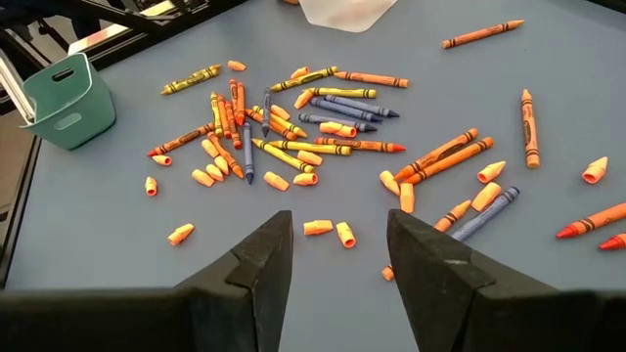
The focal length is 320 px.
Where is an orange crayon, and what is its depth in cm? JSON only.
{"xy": [483, 145], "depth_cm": 28.0}
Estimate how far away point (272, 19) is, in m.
0.531
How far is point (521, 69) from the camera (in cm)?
32.8
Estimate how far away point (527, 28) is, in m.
0.362
